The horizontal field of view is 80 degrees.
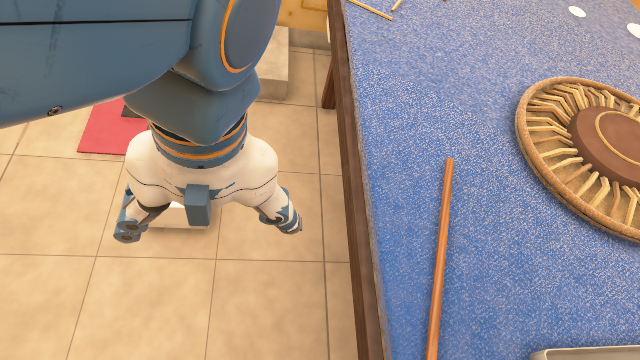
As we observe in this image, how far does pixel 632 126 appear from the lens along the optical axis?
102.7 cm

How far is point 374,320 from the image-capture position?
2.490ft

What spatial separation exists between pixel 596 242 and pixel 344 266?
860 millimetres

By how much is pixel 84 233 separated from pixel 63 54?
61.77 inches

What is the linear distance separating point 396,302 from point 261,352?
0.76 metres

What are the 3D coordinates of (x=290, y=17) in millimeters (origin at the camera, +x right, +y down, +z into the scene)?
(-159, -874, 2050)

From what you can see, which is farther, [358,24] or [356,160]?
[358,24]

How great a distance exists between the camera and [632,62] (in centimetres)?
137.3

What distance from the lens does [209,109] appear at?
0.19 metres

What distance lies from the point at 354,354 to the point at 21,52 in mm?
1435

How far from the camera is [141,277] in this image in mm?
1369

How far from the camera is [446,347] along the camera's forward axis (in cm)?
70.5

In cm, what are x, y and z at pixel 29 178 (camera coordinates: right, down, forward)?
(-114.1, -0.6, 149.8)

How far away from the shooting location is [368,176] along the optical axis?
89.8cm

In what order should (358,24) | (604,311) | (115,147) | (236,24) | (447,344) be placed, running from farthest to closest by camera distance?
1. (115,147)
2. (358,24)
3. (604,311)
4. (447,344)
5. (236,24)

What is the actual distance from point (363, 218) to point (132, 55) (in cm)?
79.1

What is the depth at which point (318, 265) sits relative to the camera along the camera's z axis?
1.51 m

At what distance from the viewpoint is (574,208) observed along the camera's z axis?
92.1 centimetres

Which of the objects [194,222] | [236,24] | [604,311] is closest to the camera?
[236,24]

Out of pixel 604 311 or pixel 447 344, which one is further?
pixel 604 311

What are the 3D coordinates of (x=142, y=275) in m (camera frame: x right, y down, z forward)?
(-0.639, 0.344, 1.373)

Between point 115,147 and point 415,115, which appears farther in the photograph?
point 115,147

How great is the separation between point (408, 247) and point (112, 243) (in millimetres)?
1140
